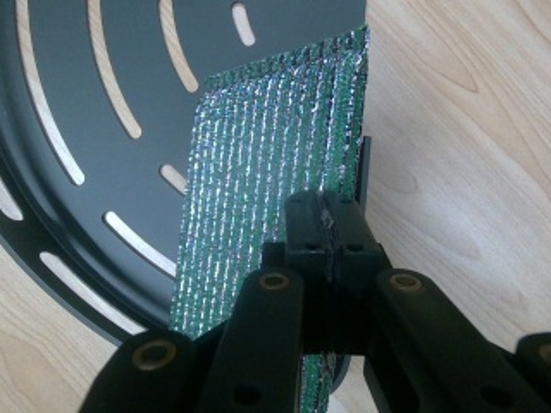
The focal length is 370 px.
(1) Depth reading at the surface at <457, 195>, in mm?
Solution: It's 204 millimetres away.
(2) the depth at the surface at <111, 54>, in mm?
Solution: 207 millimetres or so.
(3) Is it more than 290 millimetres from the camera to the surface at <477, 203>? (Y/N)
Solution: N
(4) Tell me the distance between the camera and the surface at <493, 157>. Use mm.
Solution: That's 205 millimetres.
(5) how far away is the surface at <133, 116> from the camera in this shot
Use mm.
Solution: 206 millimetres.
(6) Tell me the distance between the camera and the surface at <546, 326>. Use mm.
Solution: I'd estimate 202 millimetres.
